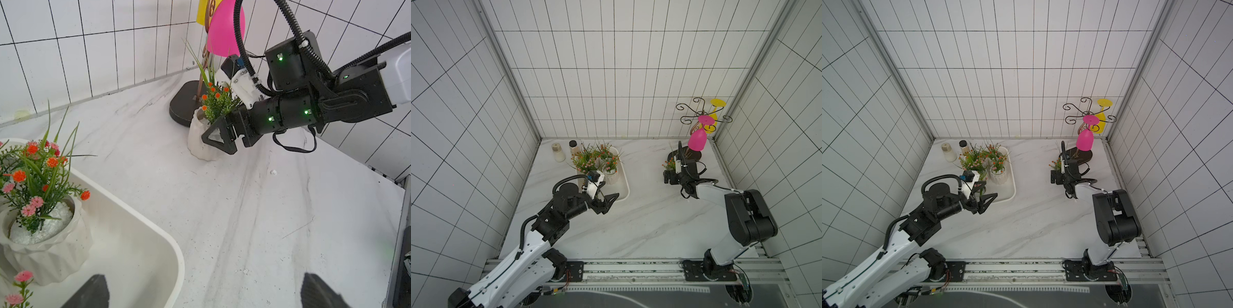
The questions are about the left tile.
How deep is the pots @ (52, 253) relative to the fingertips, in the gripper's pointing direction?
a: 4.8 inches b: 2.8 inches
a
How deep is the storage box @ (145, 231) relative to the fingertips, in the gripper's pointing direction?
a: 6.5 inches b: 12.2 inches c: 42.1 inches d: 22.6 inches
a
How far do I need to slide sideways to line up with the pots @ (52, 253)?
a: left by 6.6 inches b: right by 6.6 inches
a
